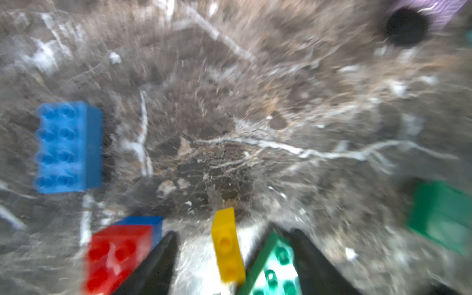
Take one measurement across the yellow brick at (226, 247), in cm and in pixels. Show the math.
Physical size ≈ 1.5 cm
Endpoints: (214, 250), (239, 245)
Size in pixels = sqrt((239 - 214)^2 + (250 - 245)^2) = 25 px
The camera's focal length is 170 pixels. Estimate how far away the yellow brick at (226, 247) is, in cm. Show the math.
Depth = focal length * physical size / size in pixels = 170 * 1.5 / 25 = 10.2 cm
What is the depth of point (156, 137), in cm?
14.7
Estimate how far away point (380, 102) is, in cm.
15.0
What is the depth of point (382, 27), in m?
0.154
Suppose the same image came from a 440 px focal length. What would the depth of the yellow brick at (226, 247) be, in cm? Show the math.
Depth = focal length * physical size / size in pixels = 440 * 1.5 / 25 = 26.4 cm
